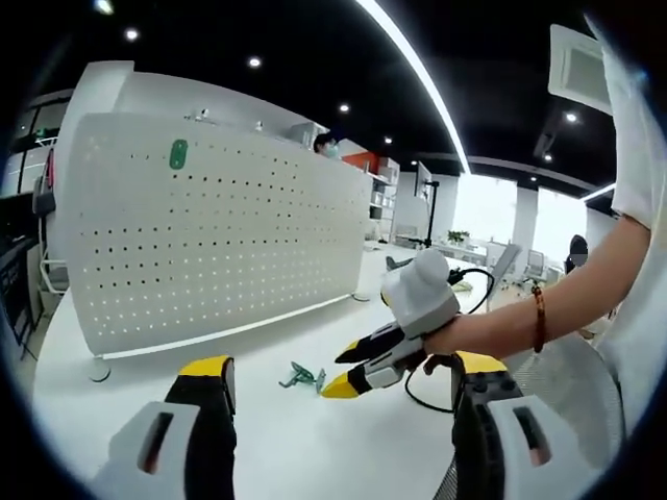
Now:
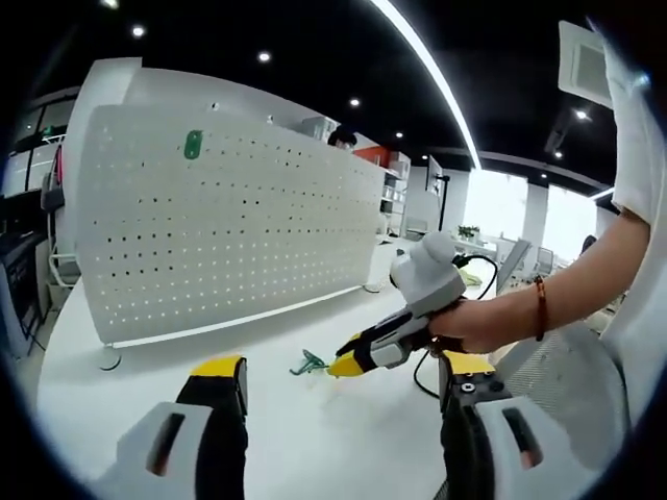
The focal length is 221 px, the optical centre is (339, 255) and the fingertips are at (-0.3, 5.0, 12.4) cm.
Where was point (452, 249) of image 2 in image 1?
[445, 266]
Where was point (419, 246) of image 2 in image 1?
[411, 268]
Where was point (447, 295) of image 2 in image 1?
[441, 317]
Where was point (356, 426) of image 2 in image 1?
[350, 436]
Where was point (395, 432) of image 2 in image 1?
[390, 442]
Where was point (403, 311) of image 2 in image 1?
[392, 324]
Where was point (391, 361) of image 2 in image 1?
[386, 383]
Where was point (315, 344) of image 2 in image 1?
[303, 356]
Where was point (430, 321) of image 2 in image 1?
[425, 341]
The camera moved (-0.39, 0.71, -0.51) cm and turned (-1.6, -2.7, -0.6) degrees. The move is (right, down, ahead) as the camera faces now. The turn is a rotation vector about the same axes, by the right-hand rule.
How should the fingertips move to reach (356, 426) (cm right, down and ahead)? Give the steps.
Match in image 1: (350, 436)
Lens distortion: too large to triangulate
Estimated depth ≈ 20.5 cm
Right of the camera ≈ 2.1 cm
Down from the camera ≈ 20.6 cm
From the fingertips = (right, down, depth) − fingertips = (2.1, 20.6, 20.5) − (-0.3, 5.0, 12.4) = (2.4, 15.6, 8.1) cm
Is that point where the fingertips would close? no
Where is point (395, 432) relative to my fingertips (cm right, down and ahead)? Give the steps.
Match in image 1: (390, 442)
Lens distortion: too large to triangulate
Estimated depth ≈ 19.5 cm
Right of the camera ≈ 6.8 cm
Down from the camera ≈ 21.4 cm
From the fingertips = (right, down, depth) − fingertips = (6.8, 21.4, 19.5) − (-0.3, 5.0, 12.4) = (7.1, 16.4, 7.1) cm
Is that point where the fingertips would close? no
